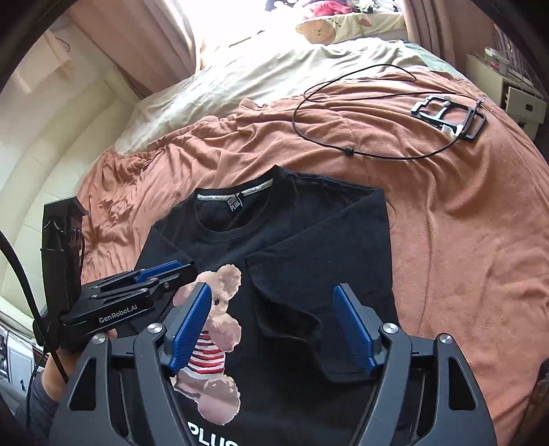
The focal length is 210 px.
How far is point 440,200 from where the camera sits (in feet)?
0.658

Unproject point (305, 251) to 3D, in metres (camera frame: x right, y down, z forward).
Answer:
(0.039, 0.021, 0.258)

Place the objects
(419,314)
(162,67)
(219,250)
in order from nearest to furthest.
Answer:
(419,314) → (219,250) → (162,67)

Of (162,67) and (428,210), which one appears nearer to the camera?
(428,210)

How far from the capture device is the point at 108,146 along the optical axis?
0.913 m

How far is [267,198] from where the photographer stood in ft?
1.020

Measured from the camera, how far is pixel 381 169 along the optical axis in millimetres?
248

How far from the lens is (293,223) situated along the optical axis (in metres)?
0.280

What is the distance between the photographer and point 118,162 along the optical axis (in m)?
0.688

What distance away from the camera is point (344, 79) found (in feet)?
1.363

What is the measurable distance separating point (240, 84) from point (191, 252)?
21.55 inches

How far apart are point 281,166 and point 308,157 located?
0.042 m

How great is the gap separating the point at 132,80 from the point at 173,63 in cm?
32.3

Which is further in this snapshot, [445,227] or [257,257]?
[257,257]

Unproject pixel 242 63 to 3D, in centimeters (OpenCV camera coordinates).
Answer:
(-11.2, -63.4, 63.7)

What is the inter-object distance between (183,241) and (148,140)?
577 mm

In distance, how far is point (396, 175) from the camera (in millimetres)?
236
